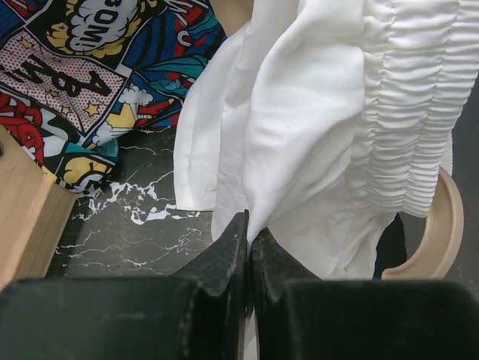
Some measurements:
To tow the comic-print garment near (78, 70) toward the nearer side edge of the picture, do you pull it left?
A: no B: yes
B

If a curtain were drawn across the photo starting from the right edge, would the shallow wooden tray near (7, 208) be hidden before the centre is?
A: yes B: no
B

Is the pixel column number of the comic-print garment near (78, 70) lower than that of the image's centre column?
A: yes B: no
A

